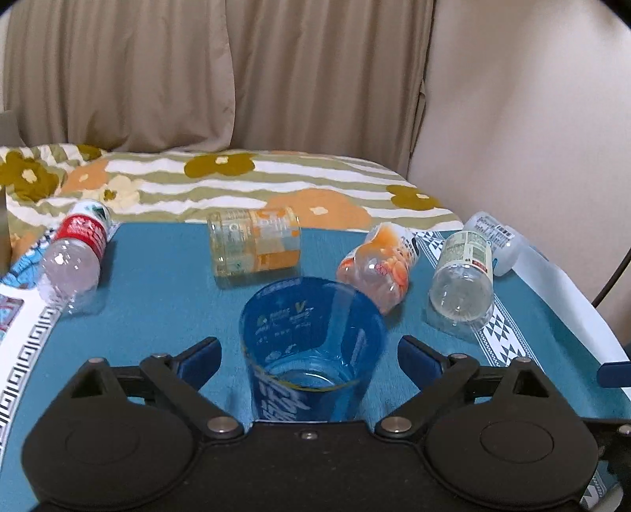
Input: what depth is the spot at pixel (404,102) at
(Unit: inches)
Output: In camera coordinates, the spot at pixel (404,102) has a depth of 45.7 inches.
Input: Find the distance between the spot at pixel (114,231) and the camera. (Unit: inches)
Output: The z-distance from the camera to the spot at pixel (114,231) is 12.0 inches.
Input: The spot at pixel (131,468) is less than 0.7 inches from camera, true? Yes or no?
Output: No.
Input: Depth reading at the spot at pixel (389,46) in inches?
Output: From the viewpoint of this photo, the spot at pixel (389,46) is 40.0 inches away.
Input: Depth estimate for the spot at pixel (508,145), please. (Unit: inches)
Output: The range from the camera to the spot at pixel (508,145) is 27.7 inches.
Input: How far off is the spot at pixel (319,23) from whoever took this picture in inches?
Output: The spot at pixel (319,23) sits 37.6 inches from the camera.
